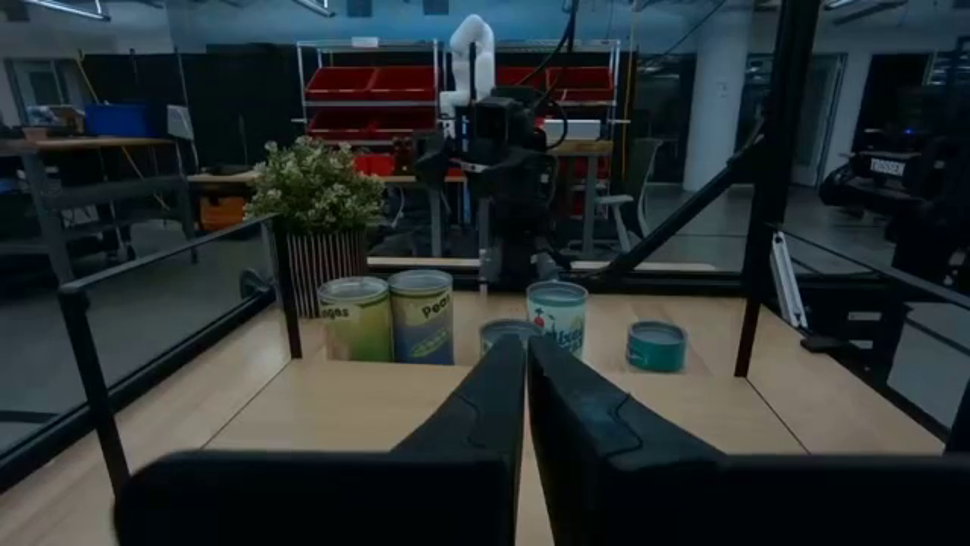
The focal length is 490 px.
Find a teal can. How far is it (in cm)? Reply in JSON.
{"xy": [658, 338], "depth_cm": 53.4}
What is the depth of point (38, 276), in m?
3.128
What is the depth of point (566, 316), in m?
0.480
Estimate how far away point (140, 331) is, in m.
2.451
